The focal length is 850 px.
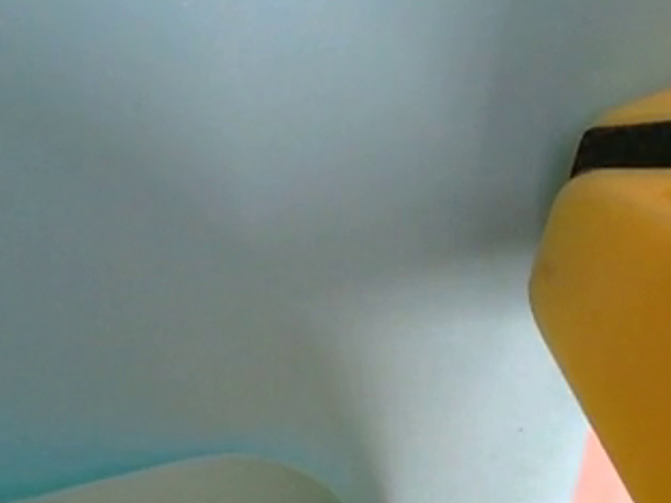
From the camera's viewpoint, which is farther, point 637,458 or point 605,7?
point 605,7

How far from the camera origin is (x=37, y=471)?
70 millimetres

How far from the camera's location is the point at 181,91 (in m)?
0.07

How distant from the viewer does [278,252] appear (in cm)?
7.7

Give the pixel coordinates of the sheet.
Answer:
(201, 127)

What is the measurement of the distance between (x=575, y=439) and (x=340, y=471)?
0.123 feet

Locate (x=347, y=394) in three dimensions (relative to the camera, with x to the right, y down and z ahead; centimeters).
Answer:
(0.1, 1.5, 8.5)

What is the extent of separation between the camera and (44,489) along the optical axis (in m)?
0.07

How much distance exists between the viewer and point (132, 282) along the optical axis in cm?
7.0

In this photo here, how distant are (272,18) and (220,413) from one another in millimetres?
35

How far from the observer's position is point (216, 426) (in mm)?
78

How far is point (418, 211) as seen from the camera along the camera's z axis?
0.09 meters

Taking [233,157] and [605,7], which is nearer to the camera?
[233,157]

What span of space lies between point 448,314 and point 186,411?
0.03 metres

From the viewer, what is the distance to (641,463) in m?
0.07

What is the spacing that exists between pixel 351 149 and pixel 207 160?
0.57 inches

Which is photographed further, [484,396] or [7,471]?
[484,396]

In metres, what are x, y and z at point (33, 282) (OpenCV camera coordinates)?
(-0.023, 0.002, 0.066)
